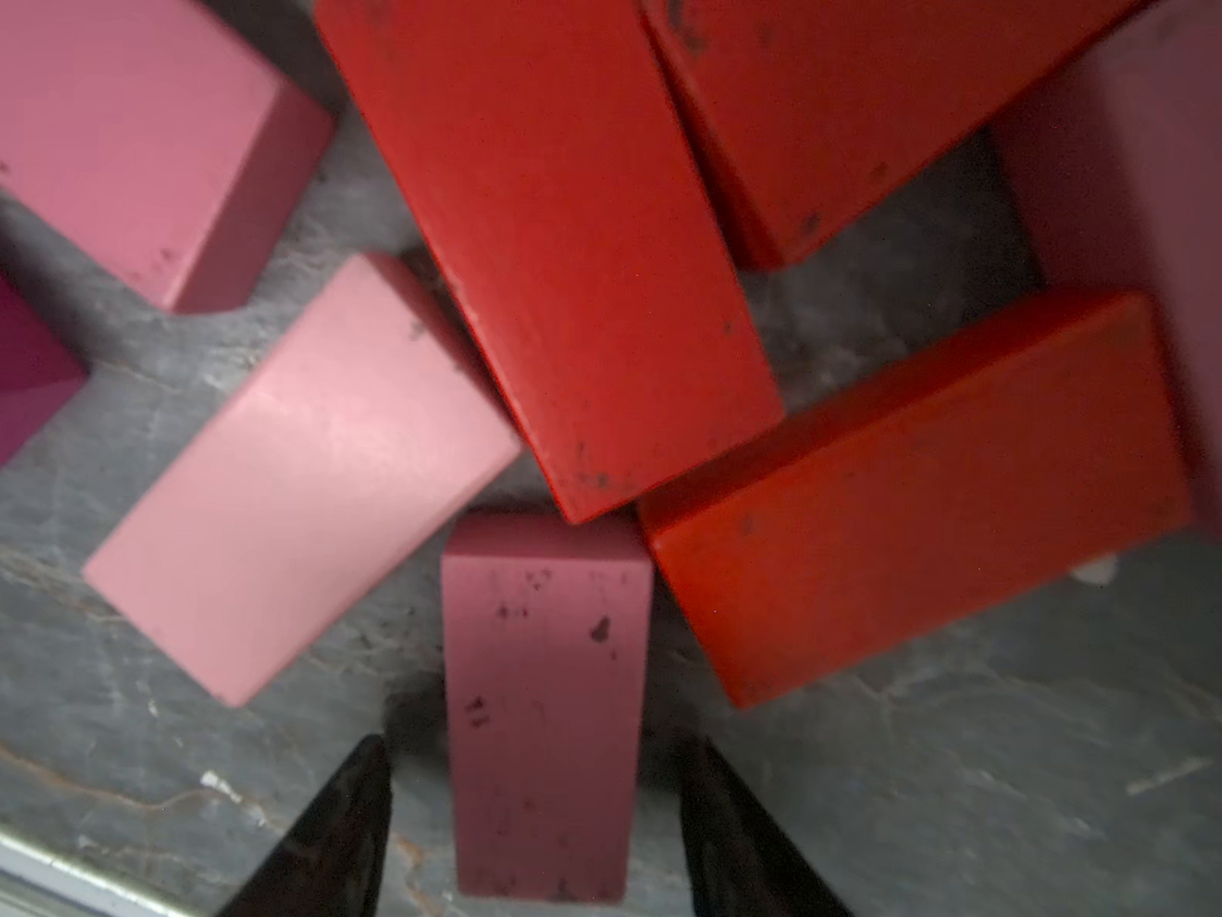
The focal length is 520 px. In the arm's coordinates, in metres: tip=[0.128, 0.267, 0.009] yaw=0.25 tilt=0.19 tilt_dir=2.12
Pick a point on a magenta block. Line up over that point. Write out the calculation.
Magenta block: pixel (1155, 149)
Spot straight below the gripper: (545, 763)
Offset right in the picture ≈ 0.064 m
Offset up in the picture ≈ 0.090 m
Picture right, in the arm's axes = (cos(yaw), sin(yaw)) = (cos(0.25), sin(0.25)) = (0.969, 0.247)
Picture up, in the arm's axes = (-sin(yaw), cos(yaw)) = (-0.247, 0.969)
Move = offset right · picture right + offset up · picture up = 0.064 · (0.969, 0.247) + 0.090 · (-0.247, 0.969) = (0.040, 0.103) m
Goal = tip + move = (0.128, 0.267) + (0.040, 0.103) = (0.168, 0.370) m
Distance to move = √(0.040² + 0.103²) = 0.110 m
Lined up to begin with (within 0.02 m)? 0.110 ≥ 0.02, so no
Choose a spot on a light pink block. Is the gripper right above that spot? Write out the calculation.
Light pink block: pixel (360, 437)
Spot straight below the gripper: (545, 763)
Offset right in the picture ≈ -0.023 m
Offset up in the picture ≈ 0.060 m
Picture right, in the arm's axes = (cos(yaw), sin(yaw)) = (cos(0.25), sin(0.25)) = (0.969, 0.247)
Picture up, in the arm's axes = (-sin(yaw), cos(yaw)) = (-0.247, 0.969)
Move = offset right · picture right + offset up · picture up = -0.023 · (0.969, 0.247) + 0.060 · (-0.247, 0.969) = (-0.037, 0.052) m
Goal = tip + move = (0.128, 0.267) + (-0.037, 0.052) = (0.091, 0.319) m
Distance to move = √((-0.037)² + 0.052²) = 0.064 m
Lined up (within 0.02 m)? 0.064 ≥ 0.02, so no
